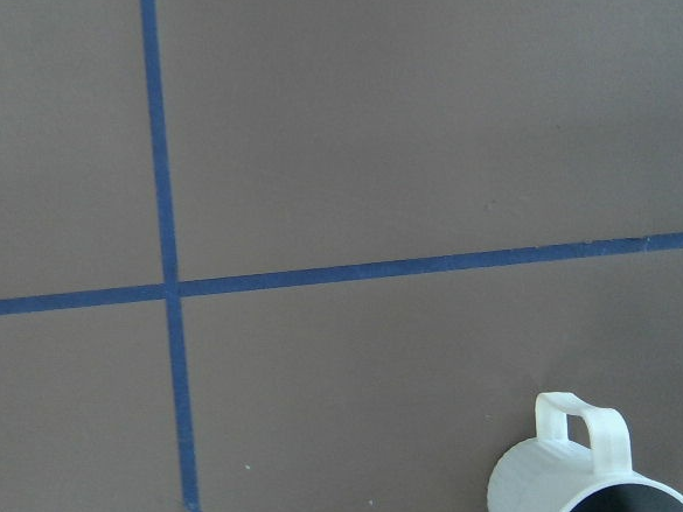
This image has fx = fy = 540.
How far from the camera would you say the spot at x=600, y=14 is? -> roughly 36.4 centimetres
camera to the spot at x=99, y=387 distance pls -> roughly 34.1 centimetres
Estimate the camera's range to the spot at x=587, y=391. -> roughly 34.5 centimetres
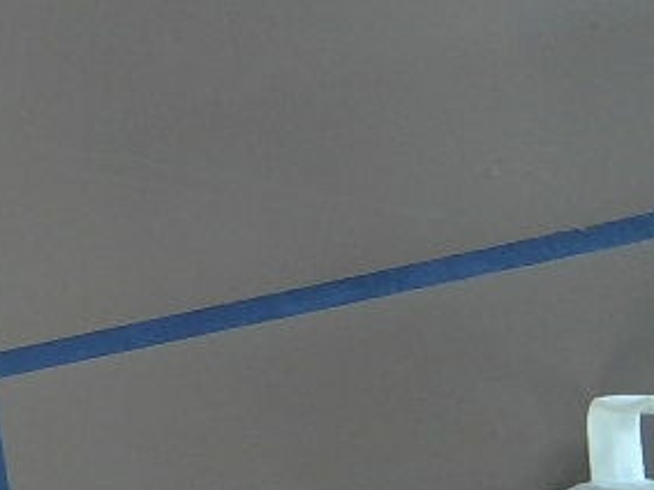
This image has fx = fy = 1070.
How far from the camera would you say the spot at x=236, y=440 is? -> roughly 40.1 centimetres
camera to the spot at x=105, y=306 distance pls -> roughly 40.4 centimetres
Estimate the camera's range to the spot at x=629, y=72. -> roughly 43.5 centimetres
